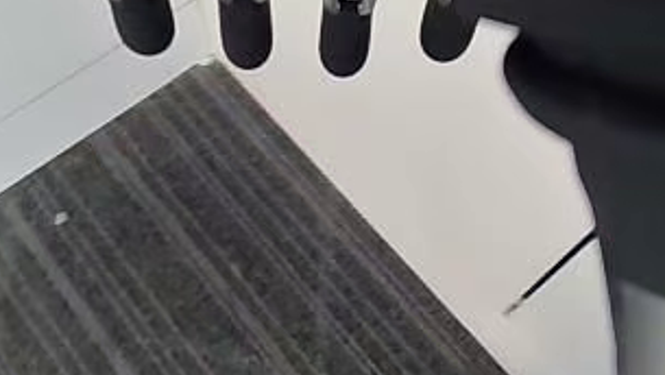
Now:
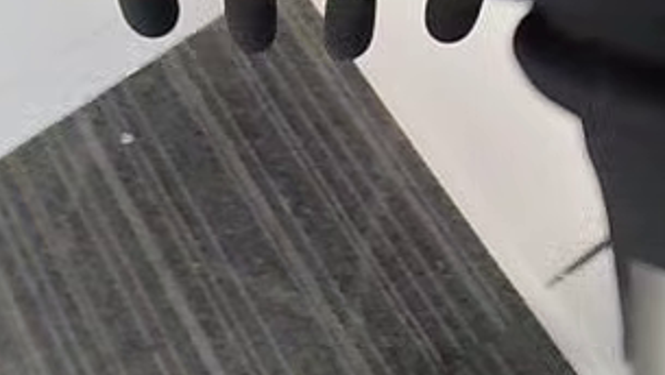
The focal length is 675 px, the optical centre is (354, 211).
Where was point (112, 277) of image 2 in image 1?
[53, 365]
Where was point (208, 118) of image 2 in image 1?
[147, 193]
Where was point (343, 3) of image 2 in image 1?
moved
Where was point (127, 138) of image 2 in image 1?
[60, 218]
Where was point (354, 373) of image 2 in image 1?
out of view
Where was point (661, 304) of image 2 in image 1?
on the gripper
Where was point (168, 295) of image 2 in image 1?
out of view
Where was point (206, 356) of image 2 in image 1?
out of view
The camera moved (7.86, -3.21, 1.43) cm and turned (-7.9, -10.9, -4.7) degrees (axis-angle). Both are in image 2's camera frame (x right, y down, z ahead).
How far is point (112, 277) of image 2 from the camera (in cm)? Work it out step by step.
Match in image 1: (53, 365)
Lens distortion: small
Corrected for the turn = (53, 365) rotated by (7.9, 10.9, 4.7) degrees = (194, 245)
Parallax in x = 194 - 112 = 82 px
Pixels from centre = 194 - 354 = -160 px
Depth = (focal length · move right - pixels from centre · move ahead) / parallax = (675 · 7.86 - (-160) · 1.43) / 82 = (5305.5 - (-228.8)) / 82 = 5534.3 / 82 = 67.5 cm
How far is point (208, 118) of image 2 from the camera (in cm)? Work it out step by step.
Match in image 1: (147, 193)
Lens distortion: small
Corrected for the turn = (147, 193) rotated by (7.9, 10.9, 4.7) degrees = (285, 90)
Parallax in x = 285 - 208 = 77 px
Pixels from centre = 285 - 354 = -69 px
Depth = (focal length · move right - pixels from centre · move ahead) / parallax = (675 · 7.86 - (-69) · 1.43) / 77 = (5305.5 - (-98.67)) / 77 = 5404.17 / 77 = 70.2 cm
